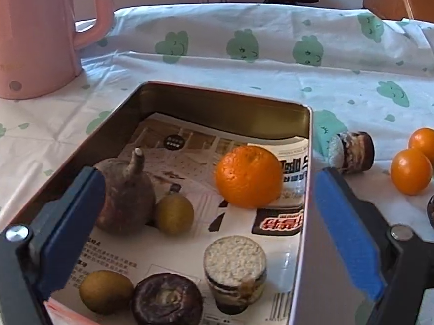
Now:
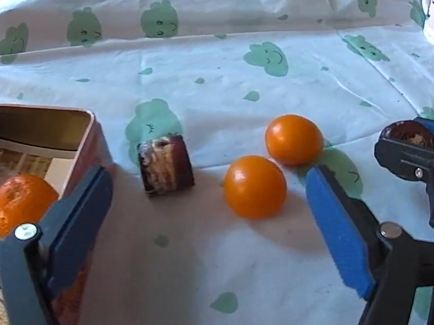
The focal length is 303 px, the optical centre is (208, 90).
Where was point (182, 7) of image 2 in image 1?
[326, 43]
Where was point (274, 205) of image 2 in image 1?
[422, 186]
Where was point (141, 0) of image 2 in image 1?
[294, 31]
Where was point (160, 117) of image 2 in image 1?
[331, 123]
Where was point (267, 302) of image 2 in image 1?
hidden
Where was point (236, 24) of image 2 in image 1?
[366, 64]
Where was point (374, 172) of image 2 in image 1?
out of view
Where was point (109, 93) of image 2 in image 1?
hidden
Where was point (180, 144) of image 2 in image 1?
[367, 136]
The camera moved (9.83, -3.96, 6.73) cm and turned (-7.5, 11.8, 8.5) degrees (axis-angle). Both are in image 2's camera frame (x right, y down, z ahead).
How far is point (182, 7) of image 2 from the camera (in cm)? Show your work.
Same point in image 1: (326, 43)
Lens distortion: too large to triangulate
Depth by eye ≈ 34.4 cm
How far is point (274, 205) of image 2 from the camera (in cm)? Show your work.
Same point in image 1: (422, 186)
Lens distortion: too large to triangulate
Depth by eye ≈ 15.3 cm
